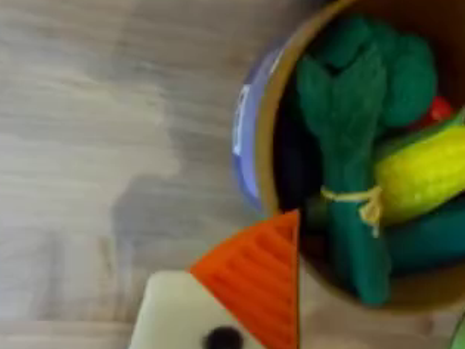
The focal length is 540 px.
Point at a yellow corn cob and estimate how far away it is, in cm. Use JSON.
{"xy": [446, 163], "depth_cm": 21.6}
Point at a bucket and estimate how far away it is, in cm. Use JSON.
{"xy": [436, 6], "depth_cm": 22.1}
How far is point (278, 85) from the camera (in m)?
0.19
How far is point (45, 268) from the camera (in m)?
0.27
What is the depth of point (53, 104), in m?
0.26
